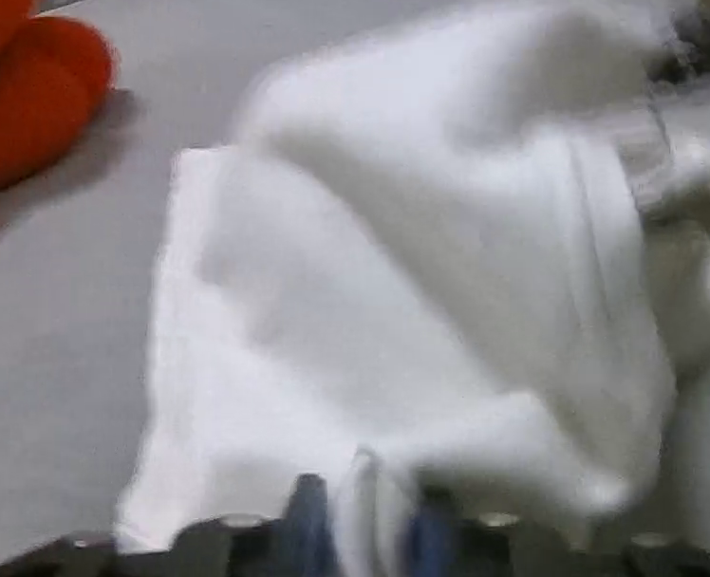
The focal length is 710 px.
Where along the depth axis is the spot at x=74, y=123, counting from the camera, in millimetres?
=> 511 mm
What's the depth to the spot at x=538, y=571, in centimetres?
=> 8.5 cm
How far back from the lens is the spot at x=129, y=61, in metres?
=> 0.765 m
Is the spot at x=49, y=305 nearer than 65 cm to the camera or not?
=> Yes
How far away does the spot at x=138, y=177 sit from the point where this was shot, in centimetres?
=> 44.6 cm
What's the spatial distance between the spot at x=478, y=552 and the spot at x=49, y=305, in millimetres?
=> 287 mm
